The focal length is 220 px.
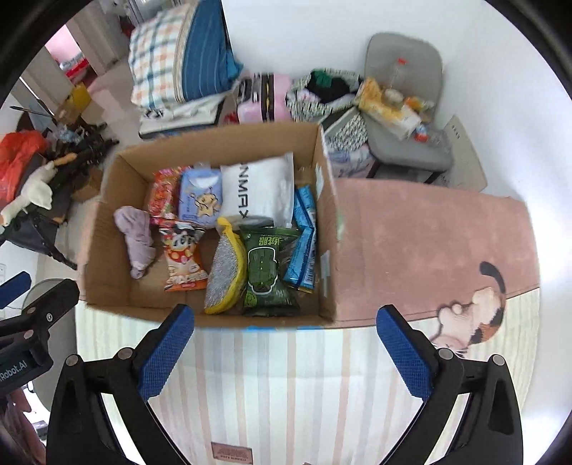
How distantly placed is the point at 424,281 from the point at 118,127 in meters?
2.383

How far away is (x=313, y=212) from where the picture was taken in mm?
314

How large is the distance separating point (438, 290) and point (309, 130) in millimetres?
335

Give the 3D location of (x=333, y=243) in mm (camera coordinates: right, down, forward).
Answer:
(53, 1, 233)

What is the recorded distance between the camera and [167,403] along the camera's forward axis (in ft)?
0.891

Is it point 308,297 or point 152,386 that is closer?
point 152,386

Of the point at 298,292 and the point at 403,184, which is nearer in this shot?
the point at 298,292

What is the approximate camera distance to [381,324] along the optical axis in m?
0.102

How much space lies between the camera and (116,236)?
0.288 meters

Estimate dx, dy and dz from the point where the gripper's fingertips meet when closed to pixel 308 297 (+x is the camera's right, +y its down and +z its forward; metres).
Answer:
(0.033, 0.042, 0.177)

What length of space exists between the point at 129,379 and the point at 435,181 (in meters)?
1.172

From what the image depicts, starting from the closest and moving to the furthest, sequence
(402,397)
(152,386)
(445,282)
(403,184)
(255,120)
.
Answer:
(152,386)
(402,397)
(445,282)
(403,184)
(255,120)

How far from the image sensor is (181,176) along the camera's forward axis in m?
0.328

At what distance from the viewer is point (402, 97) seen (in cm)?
65.0

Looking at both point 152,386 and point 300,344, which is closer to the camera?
point 152,386

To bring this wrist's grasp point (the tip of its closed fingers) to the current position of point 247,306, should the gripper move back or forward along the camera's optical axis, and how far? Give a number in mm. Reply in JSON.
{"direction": "forward", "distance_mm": 158}

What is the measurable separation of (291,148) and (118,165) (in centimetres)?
29.4

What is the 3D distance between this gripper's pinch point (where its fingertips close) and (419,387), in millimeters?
89

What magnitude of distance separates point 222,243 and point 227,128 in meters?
0.159

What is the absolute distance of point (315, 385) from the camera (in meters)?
0.282

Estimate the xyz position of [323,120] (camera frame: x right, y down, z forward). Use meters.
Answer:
(0.158, -0.497, 0.790)

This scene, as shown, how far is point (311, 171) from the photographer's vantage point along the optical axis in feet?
1.152

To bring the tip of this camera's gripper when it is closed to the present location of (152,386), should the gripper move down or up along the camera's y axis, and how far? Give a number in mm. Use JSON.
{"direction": "down", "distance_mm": 20}

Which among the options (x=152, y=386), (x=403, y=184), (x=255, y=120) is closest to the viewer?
(x=152, y=386)

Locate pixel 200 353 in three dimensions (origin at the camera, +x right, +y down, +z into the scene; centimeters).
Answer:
(-13.1, 17.4, 29.7)

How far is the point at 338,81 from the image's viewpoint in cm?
78.2

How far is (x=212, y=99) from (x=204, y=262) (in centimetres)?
79.9
